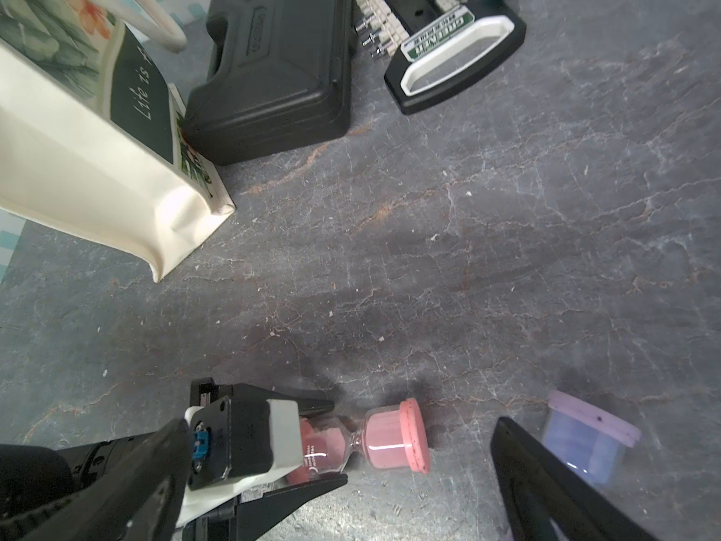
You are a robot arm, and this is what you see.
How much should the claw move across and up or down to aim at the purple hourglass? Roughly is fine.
13 centimetres to the right and 7 centimetres down

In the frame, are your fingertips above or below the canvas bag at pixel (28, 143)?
below

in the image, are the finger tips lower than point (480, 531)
no

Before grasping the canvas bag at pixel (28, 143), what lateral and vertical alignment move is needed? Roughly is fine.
25 centimetres to the left and 6 centimetres up

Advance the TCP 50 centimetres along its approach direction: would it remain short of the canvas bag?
no

